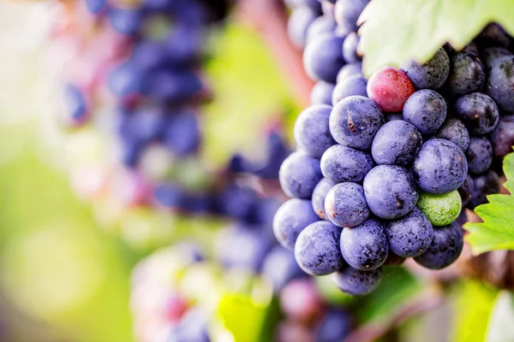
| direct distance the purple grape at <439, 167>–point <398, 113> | 2 centimeters. |
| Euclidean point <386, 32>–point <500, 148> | 5 centimeters. |
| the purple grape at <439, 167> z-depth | 21 centimeters. |
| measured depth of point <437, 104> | 21 centimeters. |
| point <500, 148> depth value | 23 centimeters. |
